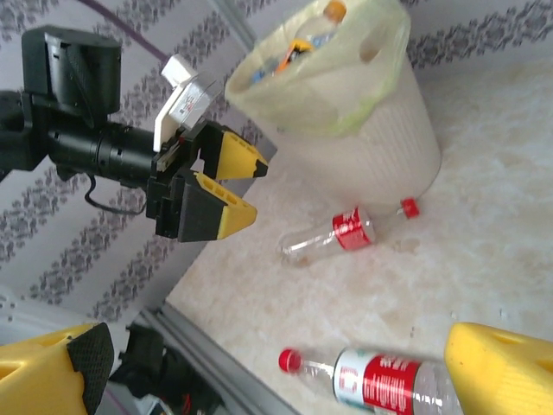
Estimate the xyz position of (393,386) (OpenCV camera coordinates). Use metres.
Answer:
(0.116, 0.174, 0.334)

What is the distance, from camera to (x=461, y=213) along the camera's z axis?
489 mm

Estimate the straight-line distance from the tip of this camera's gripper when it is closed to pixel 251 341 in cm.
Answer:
51.0

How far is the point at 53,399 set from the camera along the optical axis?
71mm

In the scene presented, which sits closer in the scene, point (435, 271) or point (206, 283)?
point (435, 271)

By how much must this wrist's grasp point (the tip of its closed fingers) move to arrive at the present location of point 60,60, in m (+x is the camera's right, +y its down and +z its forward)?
(-0.173, -0.155, 0.174)

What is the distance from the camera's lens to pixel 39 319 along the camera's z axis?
444mm

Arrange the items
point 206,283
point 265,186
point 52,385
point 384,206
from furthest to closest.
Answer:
point 265,186 > point 206,283 > point 384,206 > point 52,385

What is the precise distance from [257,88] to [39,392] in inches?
15.83

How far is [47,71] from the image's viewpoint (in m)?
0.276

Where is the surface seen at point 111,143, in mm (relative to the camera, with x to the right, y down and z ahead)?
(-151, -61, 308)

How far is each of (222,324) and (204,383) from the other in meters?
0.110

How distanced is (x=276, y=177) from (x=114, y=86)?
60.4 cm

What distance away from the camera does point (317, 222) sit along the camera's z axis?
0.669 m

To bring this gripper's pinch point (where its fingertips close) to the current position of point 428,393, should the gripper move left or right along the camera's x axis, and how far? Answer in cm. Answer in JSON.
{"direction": "right", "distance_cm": 14.3}

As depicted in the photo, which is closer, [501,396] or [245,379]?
[501,396]

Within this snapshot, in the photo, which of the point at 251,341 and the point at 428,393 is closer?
the point at 428,393

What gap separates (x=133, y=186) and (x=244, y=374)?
1.183 ft

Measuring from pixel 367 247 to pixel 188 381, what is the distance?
37.3 cm

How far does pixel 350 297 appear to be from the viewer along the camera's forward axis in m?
0.510

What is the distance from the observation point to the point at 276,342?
536 mm

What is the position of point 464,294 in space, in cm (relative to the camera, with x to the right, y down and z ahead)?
(23.0, 10.2, 41.3)

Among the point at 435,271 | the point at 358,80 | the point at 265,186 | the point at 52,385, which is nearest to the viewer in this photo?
the point at 52,385

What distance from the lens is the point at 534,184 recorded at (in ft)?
1.476

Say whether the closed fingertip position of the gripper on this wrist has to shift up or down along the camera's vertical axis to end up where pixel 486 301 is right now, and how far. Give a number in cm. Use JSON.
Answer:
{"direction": "down", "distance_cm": 7.0}

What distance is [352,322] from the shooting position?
1.572 feet

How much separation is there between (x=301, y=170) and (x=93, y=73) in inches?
13.70
